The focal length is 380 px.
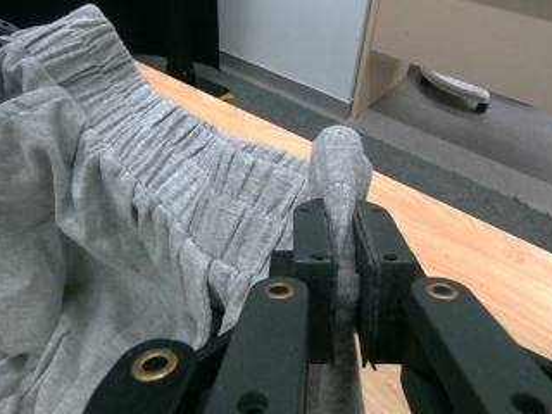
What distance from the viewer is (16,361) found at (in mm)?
287

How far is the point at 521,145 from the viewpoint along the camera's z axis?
159.4 centimetres

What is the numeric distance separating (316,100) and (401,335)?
1.765 metres

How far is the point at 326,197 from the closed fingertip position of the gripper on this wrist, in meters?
0.012

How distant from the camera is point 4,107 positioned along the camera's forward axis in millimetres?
204

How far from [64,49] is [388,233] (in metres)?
0.212

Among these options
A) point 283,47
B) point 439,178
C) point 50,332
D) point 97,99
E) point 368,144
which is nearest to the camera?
point 97,99

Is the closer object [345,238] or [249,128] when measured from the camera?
[345,238]

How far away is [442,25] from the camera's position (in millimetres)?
1261

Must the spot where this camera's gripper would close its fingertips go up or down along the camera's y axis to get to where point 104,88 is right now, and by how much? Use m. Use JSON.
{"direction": "up", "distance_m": 0.076}

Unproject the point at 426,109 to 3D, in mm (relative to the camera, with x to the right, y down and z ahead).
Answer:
(743, -479, 1784)

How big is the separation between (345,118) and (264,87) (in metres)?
0.459

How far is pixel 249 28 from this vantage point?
1.783 metres

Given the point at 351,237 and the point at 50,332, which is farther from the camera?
the point at 50,332

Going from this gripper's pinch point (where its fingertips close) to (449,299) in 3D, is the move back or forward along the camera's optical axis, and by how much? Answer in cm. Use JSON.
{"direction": "back", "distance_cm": 4.7}

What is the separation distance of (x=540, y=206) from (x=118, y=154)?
5.073 ft

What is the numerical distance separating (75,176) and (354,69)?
1513 millimetres

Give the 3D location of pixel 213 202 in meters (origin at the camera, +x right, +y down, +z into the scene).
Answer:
(-0.032, -0.002, 0.199)

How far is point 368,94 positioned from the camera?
5.507 feet

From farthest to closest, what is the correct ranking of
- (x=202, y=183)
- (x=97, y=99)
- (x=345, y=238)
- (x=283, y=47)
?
1. (x=283, y=47)
2. (x=97, y=99)
3. (x=202, y=183)
4. (x=345, y=238)

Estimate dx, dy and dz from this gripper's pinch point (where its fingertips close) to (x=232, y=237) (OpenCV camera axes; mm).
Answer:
(-39, 9, 79)

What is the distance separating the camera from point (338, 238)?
3.90 inches

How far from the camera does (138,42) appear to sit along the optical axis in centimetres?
169.0

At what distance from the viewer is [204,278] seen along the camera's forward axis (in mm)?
187

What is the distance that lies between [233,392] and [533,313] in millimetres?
394

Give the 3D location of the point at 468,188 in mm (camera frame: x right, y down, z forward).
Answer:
(735, -69, 1374)

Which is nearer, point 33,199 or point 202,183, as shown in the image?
point 202,183
